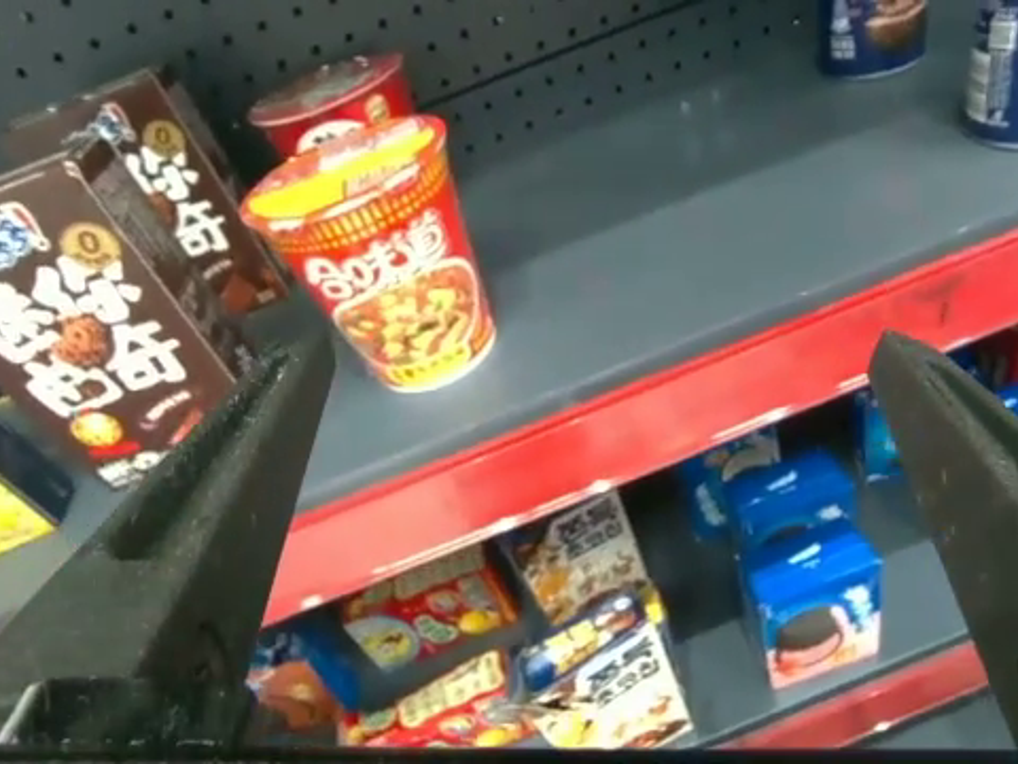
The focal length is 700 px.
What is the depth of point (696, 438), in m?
0.319
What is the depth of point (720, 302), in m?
0.328
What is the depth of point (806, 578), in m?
0.506
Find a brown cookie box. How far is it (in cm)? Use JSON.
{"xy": [34, 264], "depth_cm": 27.1}
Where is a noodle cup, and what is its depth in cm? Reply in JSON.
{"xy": [350, 209], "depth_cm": 26.0}
